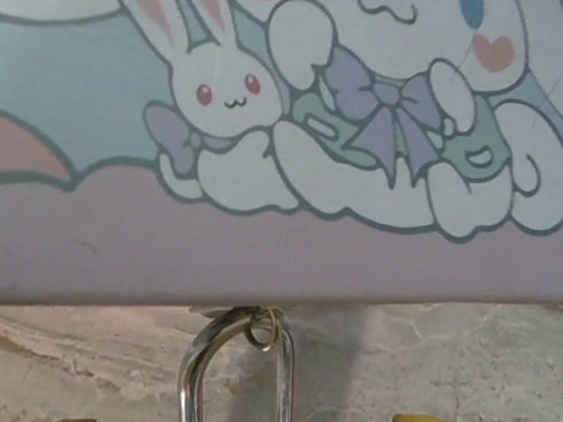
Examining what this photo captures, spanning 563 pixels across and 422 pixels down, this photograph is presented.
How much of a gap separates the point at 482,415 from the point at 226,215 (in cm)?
15.9

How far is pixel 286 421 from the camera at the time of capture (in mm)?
123

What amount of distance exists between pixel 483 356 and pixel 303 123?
15.0cm

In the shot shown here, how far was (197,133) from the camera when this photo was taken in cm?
6.3

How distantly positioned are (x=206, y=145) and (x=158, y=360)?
84mm

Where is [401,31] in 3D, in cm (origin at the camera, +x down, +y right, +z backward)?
(-2.5, 1.6, -8.4)

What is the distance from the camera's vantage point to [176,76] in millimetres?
63

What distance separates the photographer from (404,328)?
7.02 inches

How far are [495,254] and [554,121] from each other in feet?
0.094

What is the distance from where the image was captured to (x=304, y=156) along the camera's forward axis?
2.80 inches

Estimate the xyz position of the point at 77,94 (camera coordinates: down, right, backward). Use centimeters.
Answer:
(-1.1, -2.0, -5.6)

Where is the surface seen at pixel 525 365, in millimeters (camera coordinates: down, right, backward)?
(53, 83, -207)

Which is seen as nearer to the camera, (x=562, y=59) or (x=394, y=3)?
(x=394, y=3)

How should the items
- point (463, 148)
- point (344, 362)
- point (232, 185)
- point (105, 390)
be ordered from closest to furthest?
1. point (232, 185)
2. point (463, 148)
3. point (105, 390)
4. point (344, 362)

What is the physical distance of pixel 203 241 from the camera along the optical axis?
62 mm

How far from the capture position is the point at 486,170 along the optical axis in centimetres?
9.0

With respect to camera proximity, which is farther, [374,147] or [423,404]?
[423,404]

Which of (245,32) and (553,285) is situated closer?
(245,32)

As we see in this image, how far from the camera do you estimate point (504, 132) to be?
0.309 feet

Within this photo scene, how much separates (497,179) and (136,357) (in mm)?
85

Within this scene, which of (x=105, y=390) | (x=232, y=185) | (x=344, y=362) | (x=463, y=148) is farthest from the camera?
(x=344, y=362)

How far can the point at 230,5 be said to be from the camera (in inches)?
2.69

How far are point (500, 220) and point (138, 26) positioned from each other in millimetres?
59
